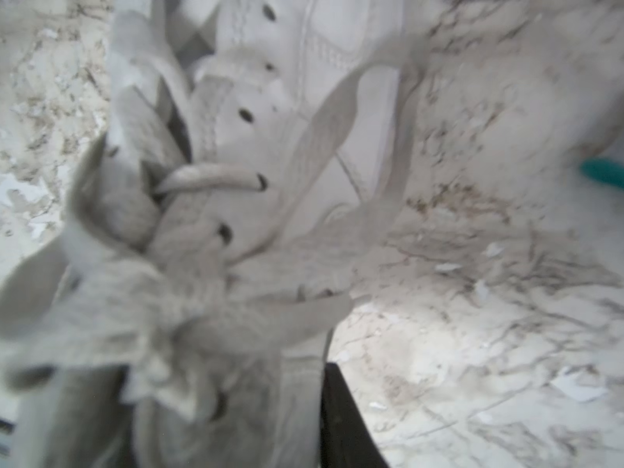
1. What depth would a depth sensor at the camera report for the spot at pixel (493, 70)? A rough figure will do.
about 12 cm
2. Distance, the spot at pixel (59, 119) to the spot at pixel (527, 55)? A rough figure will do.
about 24 cm
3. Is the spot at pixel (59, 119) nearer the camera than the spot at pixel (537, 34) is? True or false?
false
